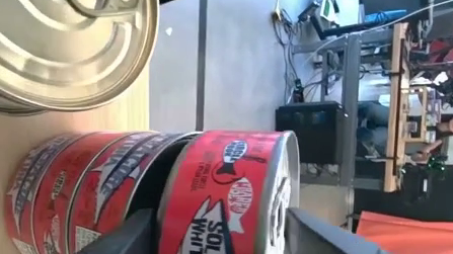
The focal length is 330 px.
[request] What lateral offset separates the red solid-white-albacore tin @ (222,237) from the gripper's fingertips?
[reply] 0.2 centimeters to the left
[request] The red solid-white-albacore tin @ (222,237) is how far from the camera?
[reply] 9.1 centimeters
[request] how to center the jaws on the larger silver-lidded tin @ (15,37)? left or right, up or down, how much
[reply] 6.0 centimeters to the left, then 5.7 centimeters up
